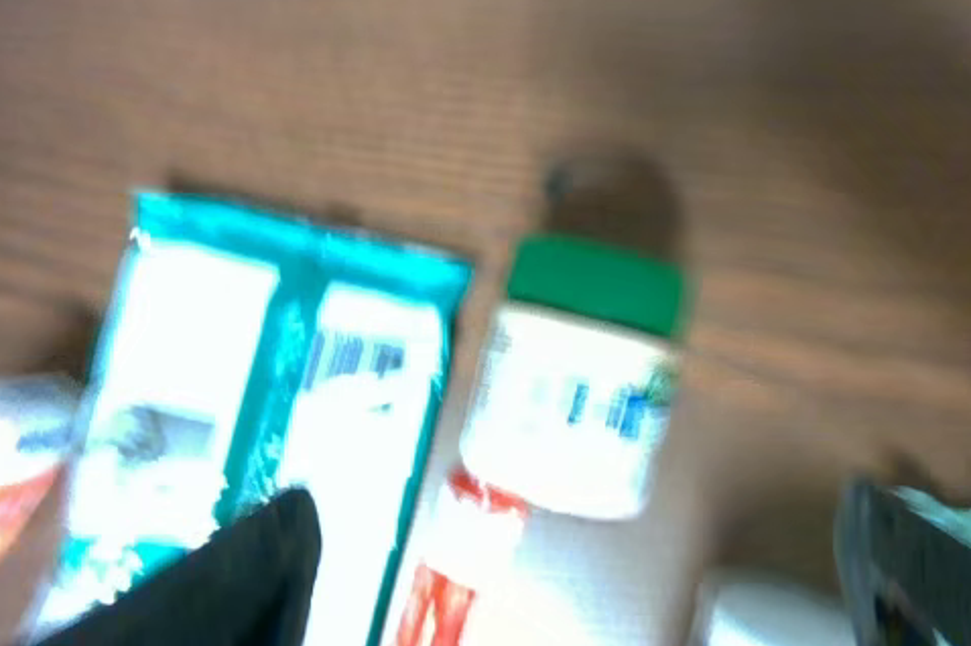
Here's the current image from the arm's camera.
(1) Robot, how far forward along the tool axis is the green lid located at x=575, y=275 from your fingertips? In centimetres, please.
Solution: Approx. 14.2 centimetres.
(2) How much left-right adjustment before the fingers are lined up with the green lid located at x=575, y=275? In centimetres, please.
Solution: 0.2 centimetres to the right.
